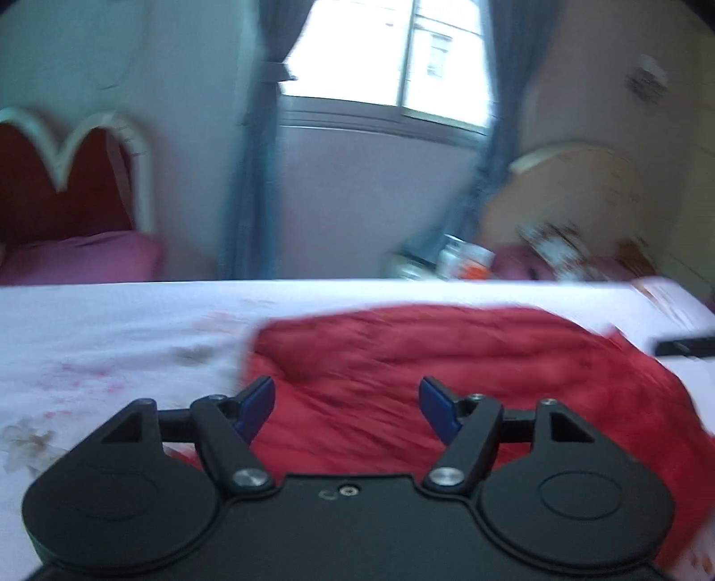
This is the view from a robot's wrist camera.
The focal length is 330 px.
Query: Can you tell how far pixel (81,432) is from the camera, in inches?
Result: roughly 6.9 inches
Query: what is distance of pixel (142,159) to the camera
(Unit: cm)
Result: roughly 95.1 centimetres
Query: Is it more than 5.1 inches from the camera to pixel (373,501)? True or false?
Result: false
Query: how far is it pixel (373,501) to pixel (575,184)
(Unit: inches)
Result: roughly 66.0 inches
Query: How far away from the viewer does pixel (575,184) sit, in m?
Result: roughly 1.233 metres
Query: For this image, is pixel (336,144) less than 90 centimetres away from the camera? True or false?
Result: false
